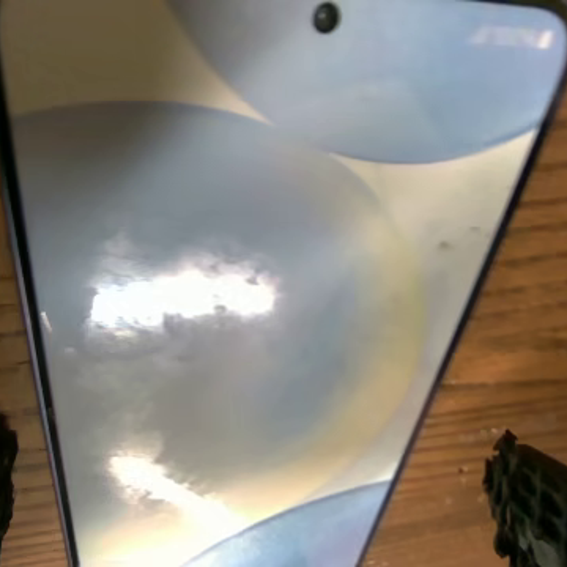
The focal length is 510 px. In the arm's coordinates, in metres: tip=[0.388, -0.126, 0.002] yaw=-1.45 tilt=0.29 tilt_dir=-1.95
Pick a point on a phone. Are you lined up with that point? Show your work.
Phone: at (270, 150)
Where the gripper would land: (236, 419)
Gap right in the image ≈ 0.005 m
Gap up in the image ≈ 0.057 m
Image right, in the arm's axes = (cos(yaw), sin(yaw)) = (cos(-1.45), sin(-1.45)) = (0.121, -0.993)
Image up, in the arm's axes = (-sin(yaw), cos(yaw)) = (0.993, 0.121)
Move = gap right × image right + gap up × image up = 0.005 × (0.121, -0.993) + 0.057 × (0.993, 0.121) = (0.057, 0.002) m
New position = tip + move = (0.388, -0.126) + (0.057, 0.002) = (0.445, -0.124) m
Length of the move = √(0.057² + 0.002²) = 0.057 m
Lined up (within 0.02 m)? 0.057 ≥ 0.02, so no
